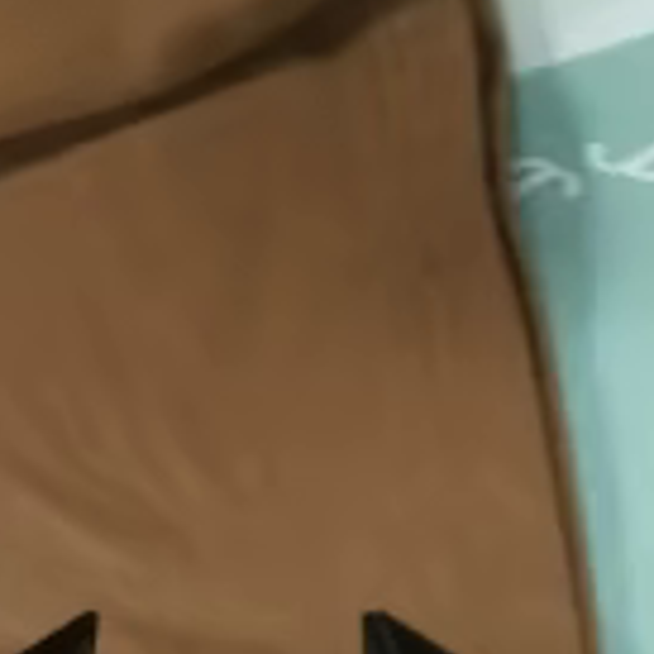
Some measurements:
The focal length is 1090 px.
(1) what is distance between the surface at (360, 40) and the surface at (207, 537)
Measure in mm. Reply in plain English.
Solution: From the surface at (360, 40) to the surface at (207, 537) it is 132mm.
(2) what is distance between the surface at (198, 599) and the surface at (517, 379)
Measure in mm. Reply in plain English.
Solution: From the surface at (198, 599) to the surface at (517, 379) it is 116mm.
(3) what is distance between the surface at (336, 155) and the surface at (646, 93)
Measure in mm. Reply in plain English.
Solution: From the surface at (336, 155) to the surface at (646, 93) it is 62mm.
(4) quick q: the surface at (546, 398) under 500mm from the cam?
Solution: Yes.
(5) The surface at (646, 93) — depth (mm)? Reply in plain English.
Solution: The depth of the surface at (646, 93) is 202mm.
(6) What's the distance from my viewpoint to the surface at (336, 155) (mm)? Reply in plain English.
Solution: The camera sees the surface at (336, 155) at a depth of 233mm.
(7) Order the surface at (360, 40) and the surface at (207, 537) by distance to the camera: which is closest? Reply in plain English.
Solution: Of the two, the surface at (360, 40) and the surface at (207, 537), the one nearest the camera is the surface at (360, 40).
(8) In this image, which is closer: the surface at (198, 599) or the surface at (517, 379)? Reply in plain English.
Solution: Between the surface at (198, 599) and the surface at (517, 379), the one that comes first in depth is the surface at (517, 379).
